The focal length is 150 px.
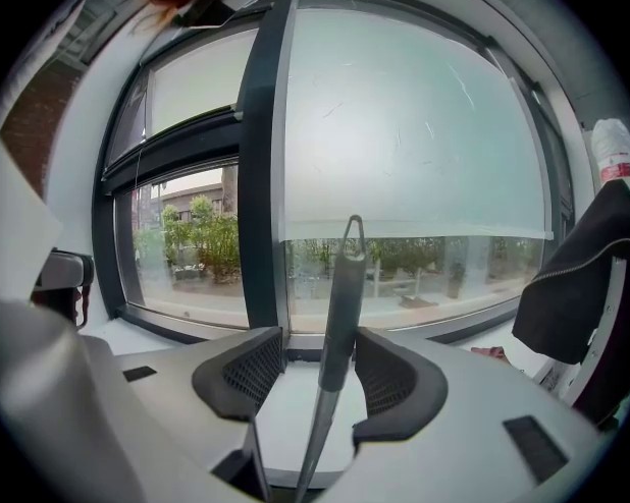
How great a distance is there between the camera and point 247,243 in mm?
314

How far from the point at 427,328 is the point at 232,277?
0.71 metres

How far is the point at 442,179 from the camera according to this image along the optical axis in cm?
39.1

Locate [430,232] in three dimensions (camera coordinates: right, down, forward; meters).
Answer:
(0.373, -0.060, 0.422)

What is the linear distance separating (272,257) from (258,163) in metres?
0.20

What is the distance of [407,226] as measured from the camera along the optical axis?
419mm

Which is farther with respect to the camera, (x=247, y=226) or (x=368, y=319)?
(x=368, y=319)

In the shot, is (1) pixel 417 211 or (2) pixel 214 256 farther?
(2) pixel 214 256

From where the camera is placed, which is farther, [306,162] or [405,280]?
[405,280]

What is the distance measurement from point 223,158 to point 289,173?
8.19 inches

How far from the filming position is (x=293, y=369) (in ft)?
1.23

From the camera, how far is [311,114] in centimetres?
36.4

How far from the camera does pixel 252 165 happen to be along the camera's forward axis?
288 mm

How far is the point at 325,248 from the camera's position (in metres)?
0.44

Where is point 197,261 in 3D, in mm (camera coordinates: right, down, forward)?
(-428, 36, 479)

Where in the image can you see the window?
[430,148]

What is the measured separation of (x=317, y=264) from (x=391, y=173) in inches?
13.75

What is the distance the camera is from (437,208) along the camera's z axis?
407 millimetres

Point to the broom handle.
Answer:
(339, 298)
